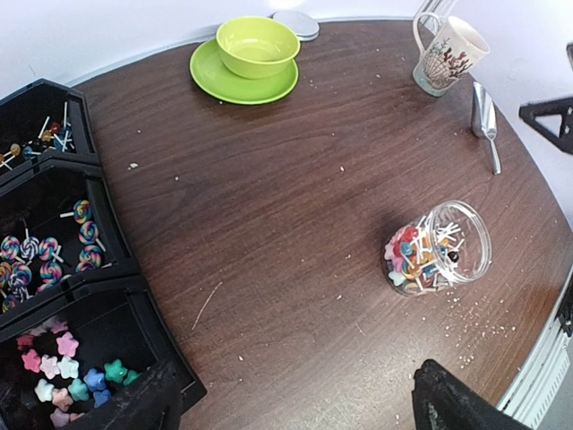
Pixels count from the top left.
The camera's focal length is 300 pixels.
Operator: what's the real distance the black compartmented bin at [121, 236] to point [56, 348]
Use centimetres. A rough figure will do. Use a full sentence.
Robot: The distance of the black compartmented bin at [121, 236] from point [56, 348] is about 13 cm.
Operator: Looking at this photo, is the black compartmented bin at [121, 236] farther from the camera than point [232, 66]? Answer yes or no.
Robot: No.
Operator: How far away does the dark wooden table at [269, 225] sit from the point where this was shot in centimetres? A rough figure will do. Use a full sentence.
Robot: The depth of the dark wooden table at [269, 225] is 32 cm.
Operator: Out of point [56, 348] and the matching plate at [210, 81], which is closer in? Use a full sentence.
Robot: Checking point [56, 348] against the matching plate at [210, 81], the one with less depth is point [56, 348].
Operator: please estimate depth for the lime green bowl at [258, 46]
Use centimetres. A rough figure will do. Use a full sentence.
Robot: The photo places the lime green bowl at [258, 46] at a depth of 39 cm.
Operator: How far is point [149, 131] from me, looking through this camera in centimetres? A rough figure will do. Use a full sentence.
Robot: Along the camera's viewing axis, point [149, 131] is 32 cm out.
